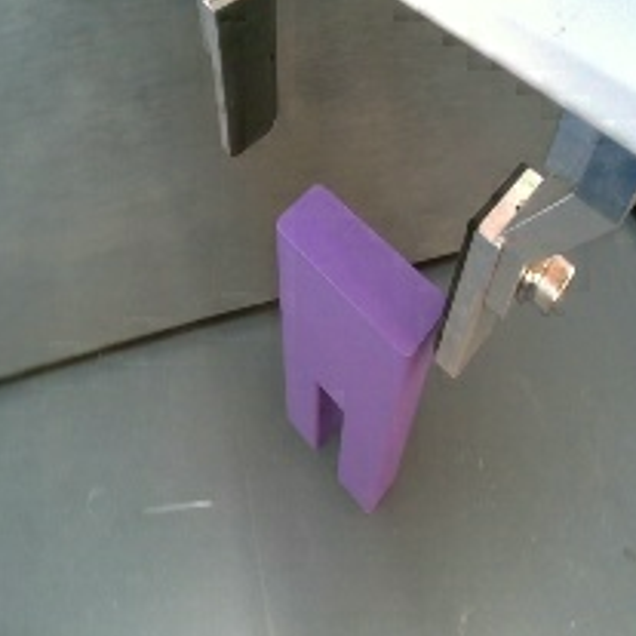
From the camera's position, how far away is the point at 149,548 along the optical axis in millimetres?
203

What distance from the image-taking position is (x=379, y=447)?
0.556 ft

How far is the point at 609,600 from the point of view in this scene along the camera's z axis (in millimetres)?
199

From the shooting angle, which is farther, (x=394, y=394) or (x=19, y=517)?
(x=19, y=517)

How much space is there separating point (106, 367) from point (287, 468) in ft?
0.331

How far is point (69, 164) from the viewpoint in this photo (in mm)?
219

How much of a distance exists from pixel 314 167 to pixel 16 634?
20.1cm

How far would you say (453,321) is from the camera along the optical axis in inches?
5.11

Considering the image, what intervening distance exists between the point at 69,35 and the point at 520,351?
244mm

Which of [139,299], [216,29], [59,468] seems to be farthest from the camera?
[139,299]

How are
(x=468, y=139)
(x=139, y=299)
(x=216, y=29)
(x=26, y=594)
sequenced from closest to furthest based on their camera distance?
(x=216, y=29), (x=26, y=594), (x=139, y=299), (x=468, y=139)

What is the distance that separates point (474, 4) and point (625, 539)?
20.7 centimetres

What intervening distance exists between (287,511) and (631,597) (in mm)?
146

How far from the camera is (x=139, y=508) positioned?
21.0 centimetres

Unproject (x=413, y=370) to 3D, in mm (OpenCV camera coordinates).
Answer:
(28, 11, 141)

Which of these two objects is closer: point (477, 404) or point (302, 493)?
point (302, 493)

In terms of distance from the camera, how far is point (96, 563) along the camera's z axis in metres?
0.200

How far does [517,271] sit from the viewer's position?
11.0cm

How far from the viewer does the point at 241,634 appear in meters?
0.190

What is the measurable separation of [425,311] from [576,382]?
15.0 cm

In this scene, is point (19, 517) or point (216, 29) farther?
point (19, 517)

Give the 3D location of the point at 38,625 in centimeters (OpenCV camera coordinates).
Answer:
(-11.2, 9.2, 18.9)

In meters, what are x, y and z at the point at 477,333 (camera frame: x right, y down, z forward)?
(0.043, 0.003, 0.129)
